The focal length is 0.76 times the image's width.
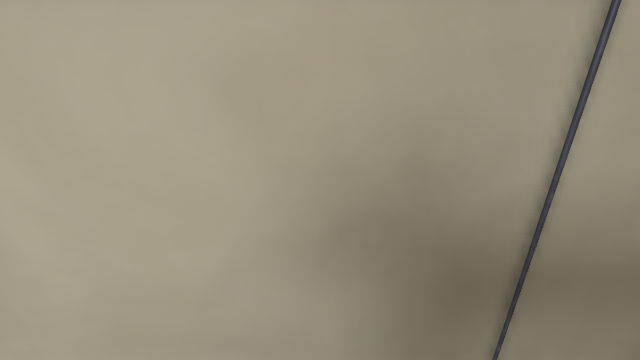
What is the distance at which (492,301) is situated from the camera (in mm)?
875

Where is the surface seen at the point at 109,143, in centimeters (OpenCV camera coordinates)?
(-26.0, -4.5, 60.5)

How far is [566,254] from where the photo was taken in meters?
0.795

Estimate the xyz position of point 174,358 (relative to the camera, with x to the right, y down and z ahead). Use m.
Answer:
(-0.284, 0.348, 0.957)

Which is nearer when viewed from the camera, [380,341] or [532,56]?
[532,56]

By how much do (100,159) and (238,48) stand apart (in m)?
0.241

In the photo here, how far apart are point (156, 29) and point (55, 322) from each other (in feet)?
1.995

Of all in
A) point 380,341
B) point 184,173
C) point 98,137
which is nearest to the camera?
point 98,137

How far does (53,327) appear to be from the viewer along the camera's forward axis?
2.844 feet

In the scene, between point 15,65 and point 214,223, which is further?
point 214,223

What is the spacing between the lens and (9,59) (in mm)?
525

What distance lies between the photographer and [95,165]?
62.7 cm

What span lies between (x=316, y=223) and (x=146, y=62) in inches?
12.72

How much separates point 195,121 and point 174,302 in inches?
15.08

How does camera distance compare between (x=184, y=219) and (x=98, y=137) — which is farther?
(x=184, y=219)

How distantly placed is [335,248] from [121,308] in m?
0.389

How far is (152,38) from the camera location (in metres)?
0.517

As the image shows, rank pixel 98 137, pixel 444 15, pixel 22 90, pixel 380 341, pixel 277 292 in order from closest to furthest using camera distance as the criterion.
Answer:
pixel 444 15
pixel 22 90
pixel 98 137
pixel 277 292
pixel 380 341

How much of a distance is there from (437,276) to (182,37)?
55.1cm

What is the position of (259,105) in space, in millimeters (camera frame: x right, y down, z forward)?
(-71, -88, 578)

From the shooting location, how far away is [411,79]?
0.564 m

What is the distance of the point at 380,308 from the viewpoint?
2.867ft

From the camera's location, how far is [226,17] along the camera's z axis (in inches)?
19.89
